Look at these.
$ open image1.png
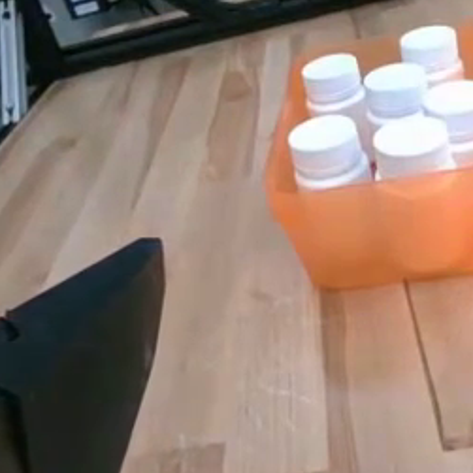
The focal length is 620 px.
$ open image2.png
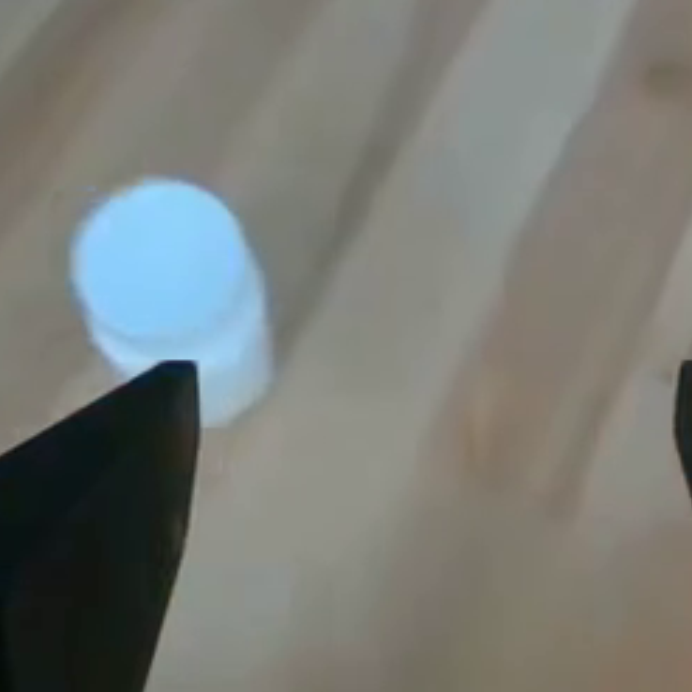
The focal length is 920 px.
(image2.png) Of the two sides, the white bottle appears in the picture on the left.
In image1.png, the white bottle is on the right.
